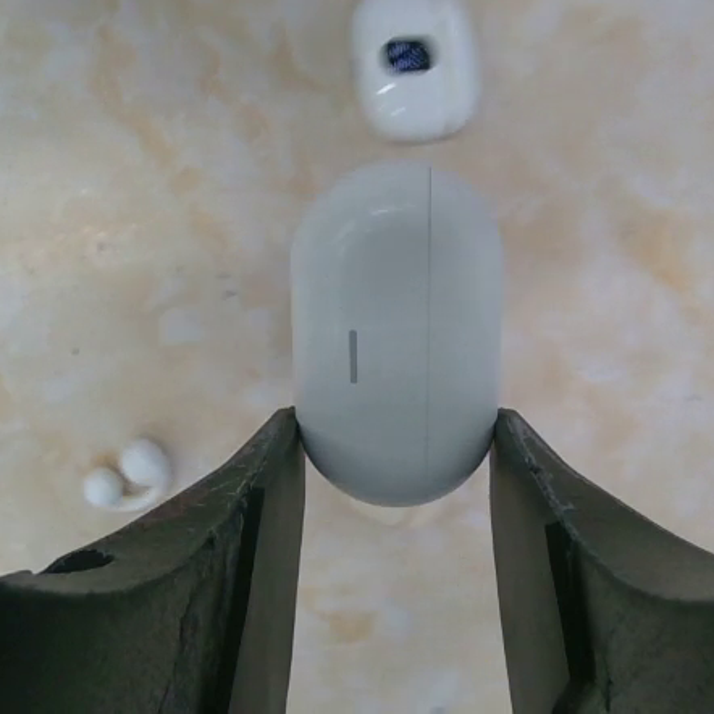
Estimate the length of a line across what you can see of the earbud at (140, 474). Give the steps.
Real size ≈ 2.7 cm
Edge pixels: (97, 506), (167, 455)
Apparent size = √((167 - 97)² + (506 - 455)²) = 87 px
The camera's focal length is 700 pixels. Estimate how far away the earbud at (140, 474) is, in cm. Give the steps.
Depth = focal length × real size / apparent size = 700 × 2.7 / 87 = 21.7 cm
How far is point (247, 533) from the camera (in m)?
0.091
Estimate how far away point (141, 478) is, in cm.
23.3
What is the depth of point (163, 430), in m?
0.245
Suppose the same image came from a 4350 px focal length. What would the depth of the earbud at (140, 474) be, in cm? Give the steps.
Depth = focal length × real size / apparent size = 4350 × 2.7 / 87 = 135.0 cm
